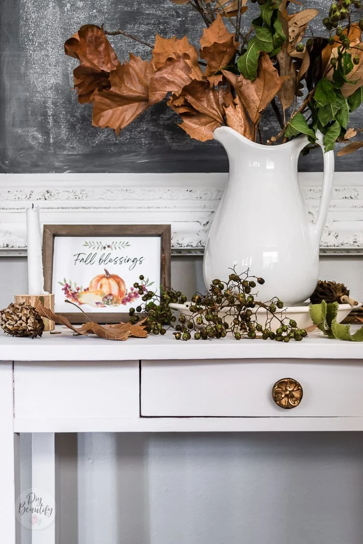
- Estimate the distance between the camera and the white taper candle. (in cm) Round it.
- approximately 115 centimetres
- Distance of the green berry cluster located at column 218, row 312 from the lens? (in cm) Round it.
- approximately 106 centimetres
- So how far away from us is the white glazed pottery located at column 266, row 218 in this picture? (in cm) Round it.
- approximately 112 centimetres
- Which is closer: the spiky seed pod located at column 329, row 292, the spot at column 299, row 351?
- the spot at column 299, row 351
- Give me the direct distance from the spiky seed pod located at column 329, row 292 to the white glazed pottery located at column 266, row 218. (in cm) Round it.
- approximately 18 centimetres
